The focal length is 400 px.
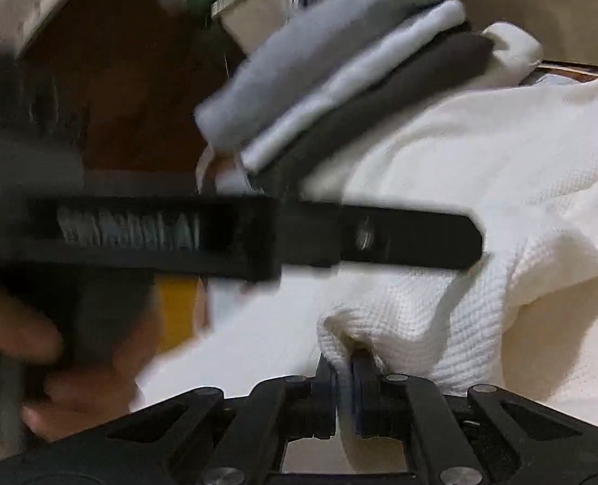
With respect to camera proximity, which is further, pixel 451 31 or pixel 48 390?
pixel 451 31

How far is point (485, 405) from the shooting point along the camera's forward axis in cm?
7.4

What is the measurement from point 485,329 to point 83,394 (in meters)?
0.138

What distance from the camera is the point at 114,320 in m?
0.129

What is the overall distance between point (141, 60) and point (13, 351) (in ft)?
2.346

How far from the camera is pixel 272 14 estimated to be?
2.870 ft

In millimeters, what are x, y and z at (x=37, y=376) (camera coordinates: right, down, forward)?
(-98, 47, 118)

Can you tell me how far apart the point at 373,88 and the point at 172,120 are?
0.458 meters

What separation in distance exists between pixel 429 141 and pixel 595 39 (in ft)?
0.819

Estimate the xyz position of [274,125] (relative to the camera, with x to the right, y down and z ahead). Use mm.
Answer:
(-30, -133, 443)

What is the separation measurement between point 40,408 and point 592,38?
1.828 ft

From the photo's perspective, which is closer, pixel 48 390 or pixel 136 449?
pixel 136 449

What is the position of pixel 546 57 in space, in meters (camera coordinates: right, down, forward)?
(0.322, -0.257, 0.420)

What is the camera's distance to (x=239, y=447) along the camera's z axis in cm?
6.4

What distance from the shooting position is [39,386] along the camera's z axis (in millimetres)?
118

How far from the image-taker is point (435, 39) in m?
0.408

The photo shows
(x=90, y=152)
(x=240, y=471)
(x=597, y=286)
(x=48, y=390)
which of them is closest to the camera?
(x=240, y=471)

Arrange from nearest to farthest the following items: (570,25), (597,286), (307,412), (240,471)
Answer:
(240,471) < (307,412) < (597,286) < (570,25)

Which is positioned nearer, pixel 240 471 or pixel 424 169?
pixel 240 471

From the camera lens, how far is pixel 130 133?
72.4 centimetres

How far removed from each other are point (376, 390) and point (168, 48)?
762mm

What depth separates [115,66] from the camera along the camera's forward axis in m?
0.659

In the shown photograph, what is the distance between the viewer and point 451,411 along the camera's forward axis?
0.074 meters
